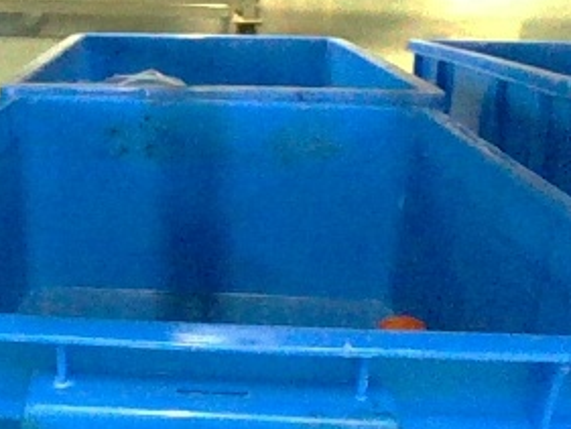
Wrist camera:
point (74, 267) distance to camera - 63.4 centimetres
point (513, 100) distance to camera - 80.4 centimetres
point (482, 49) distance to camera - 107.2 centimetres
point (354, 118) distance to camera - 63.2 centimetres
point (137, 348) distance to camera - 21.8 centimetres
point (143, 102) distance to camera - 61.5 centimetres
